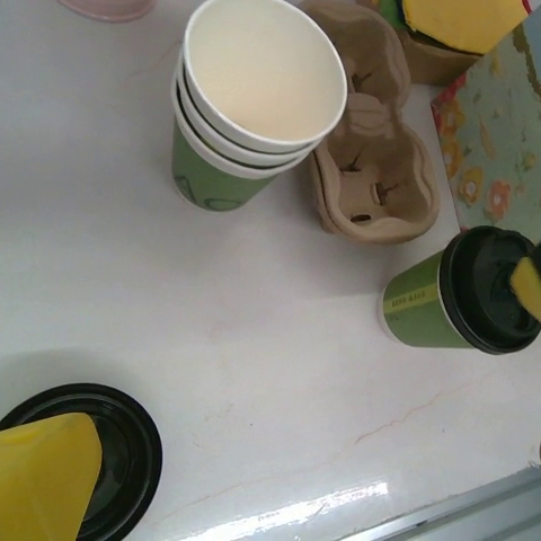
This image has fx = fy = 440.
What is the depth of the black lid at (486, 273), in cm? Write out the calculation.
True size: about 8.5 cm
Opposite edges: (482, 226), (495, 353)
Apparent size = sqrt((495 - 482)^2 + (353 - 226)^2) = 128 px
Depth = focal length * true size / apparent size = 440 * 8.5 / 128 = 29.2 cm
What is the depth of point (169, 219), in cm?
32.9
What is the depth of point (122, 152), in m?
0.326
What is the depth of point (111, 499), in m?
0.252
